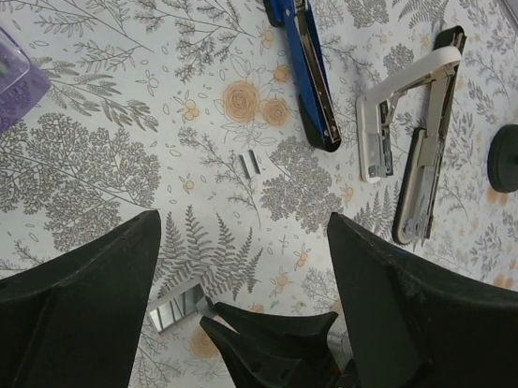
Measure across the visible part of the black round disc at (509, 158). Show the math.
True span ≈ 11.1 cm
Opposite edges: (504, 191), (515, 124)
Apparent span = √((515 - 504)² + (191 - 124)²) = 68 px
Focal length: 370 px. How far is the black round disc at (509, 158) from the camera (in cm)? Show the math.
Depth = focal length · true span / apparent span = 370 · 11.1 / 68 = 60.4 cm
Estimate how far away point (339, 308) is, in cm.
45.6
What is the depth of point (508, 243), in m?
0.655
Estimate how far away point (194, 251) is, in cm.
34.7
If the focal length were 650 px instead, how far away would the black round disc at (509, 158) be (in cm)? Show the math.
Depth = focal length · true span / apparent span = 650 · 11.1 / 68 = 106.1 cm
